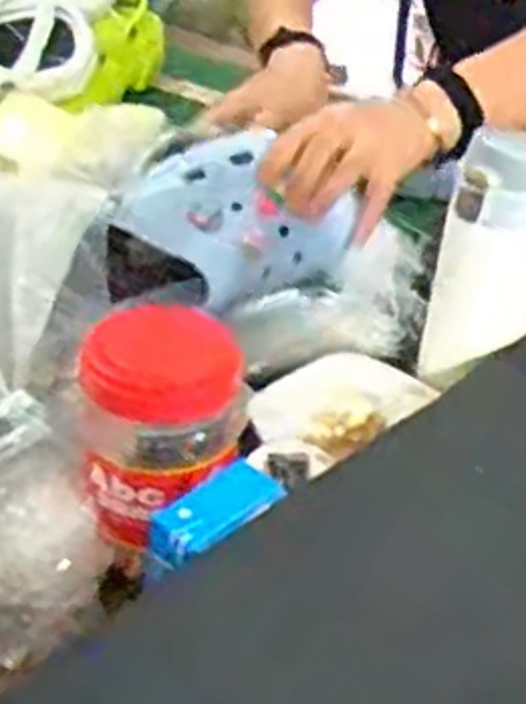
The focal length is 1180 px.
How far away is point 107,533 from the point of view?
0.651 metres

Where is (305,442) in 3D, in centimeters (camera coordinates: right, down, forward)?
(2.4, 5.1, 66.9)

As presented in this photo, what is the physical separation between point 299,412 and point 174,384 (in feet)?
0.323

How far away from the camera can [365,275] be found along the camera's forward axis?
0.964 metres

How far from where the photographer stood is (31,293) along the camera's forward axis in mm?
723

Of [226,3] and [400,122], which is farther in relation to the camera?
[226,3]

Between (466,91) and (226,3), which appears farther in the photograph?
(226,3)

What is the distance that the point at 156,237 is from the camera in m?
0.795

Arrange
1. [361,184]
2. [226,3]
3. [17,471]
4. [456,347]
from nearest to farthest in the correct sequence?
[17,471] → [456,347] → [361,184] → [226,3]

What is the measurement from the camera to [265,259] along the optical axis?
2.650ft

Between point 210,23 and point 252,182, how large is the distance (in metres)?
0.975

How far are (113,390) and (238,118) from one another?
45.6 cm

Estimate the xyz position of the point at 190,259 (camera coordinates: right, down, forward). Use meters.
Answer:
(-0.050, -0.064, 0.805)

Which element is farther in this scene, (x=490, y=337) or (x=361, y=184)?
(x=361, y=184)

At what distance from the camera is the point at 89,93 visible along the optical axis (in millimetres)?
1208

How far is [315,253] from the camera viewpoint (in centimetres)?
82.7

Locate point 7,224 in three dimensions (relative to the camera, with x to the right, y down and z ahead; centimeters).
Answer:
(-15.6, -7.8, 71.4)

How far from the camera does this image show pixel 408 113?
2.788 feet

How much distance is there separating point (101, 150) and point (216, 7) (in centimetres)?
66.5

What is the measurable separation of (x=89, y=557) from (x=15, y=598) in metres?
0.046

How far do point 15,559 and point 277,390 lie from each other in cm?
19.0

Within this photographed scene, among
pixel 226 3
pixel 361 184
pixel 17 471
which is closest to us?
pixel 17 471

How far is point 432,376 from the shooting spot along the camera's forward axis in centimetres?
73.2
